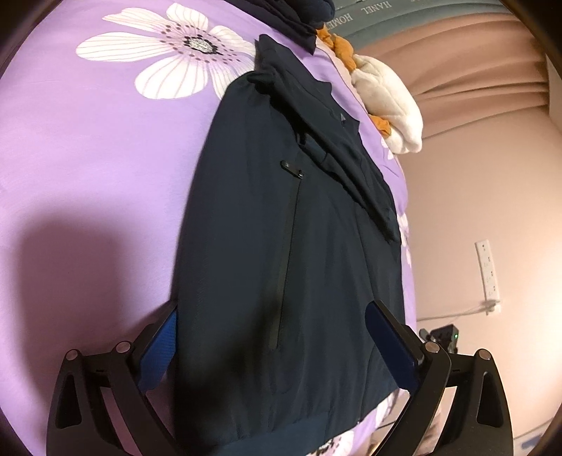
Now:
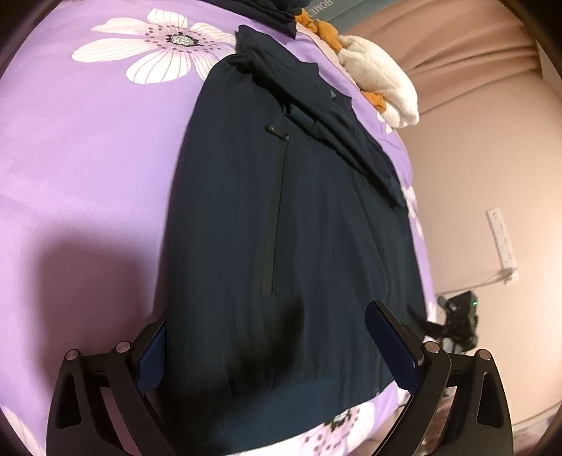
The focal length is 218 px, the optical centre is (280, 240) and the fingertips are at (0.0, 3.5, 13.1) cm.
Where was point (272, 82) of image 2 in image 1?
[289, 106]
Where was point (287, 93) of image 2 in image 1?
[304, 121]
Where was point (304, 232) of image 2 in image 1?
[310, 280]
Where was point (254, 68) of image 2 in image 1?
[273, 89]
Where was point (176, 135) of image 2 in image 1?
[189, 165]
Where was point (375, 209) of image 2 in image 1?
[372, 244]
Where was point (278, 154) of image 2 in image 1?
[291, 192]
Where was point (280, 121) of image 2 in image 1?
[295, 155]
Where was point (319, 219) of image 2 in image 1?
[324, 265]
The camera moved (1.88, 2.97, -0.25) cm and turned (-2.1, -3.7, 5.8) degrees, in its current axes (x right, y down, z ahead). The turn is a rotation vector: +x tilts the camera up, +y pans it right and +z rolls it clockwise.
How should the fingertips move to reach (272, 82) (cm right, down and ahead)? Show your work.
In image 1: (289, 106)
Lens distortion: too large to triangulate
Estimated depth ≈ 21.5 cm
Right of the camera ≈ -1.0 cm
Down from the camera ≈ -19.4 cm
Offset = (right, down, depth) - fingertips = (-1.0, -19.4, 21.5) - (0.0, 3.5, 13.1) = (-1.0, -22.9, 8.4) cm
Between the fingers? no
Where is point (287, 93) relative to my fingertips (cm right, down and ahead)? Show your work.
In image 1: (304, 121)
Lens distortion: large, but it has little effect on this depth
Without the rotation = (304, 121) rotated by (2.1, 3.7, -5.8) degrees = (306, 107)
Parallax in x = 306 - 287 = 19 px
Pixels from centre = 306 - 280 = 26 px
Depth = (focal length × move right - pixels from centre × move ahead) / parallax = (218 × 1.88 - 26 × (-0.25)) / 19 = (409.84 - (-6.5)) / 19 = 416.34 / 19 = 21.9 cm
Right of the camera ≈ 0.9 cm
Down from the camera ≈ -17.7 cm
Offset = (right, down, depth) - fingertips = (0.9, -17.7, 21.9) - (0.0, 3.5, 13.1) = (0.9, -21.2, 8.8) cm
Between the fingers? no
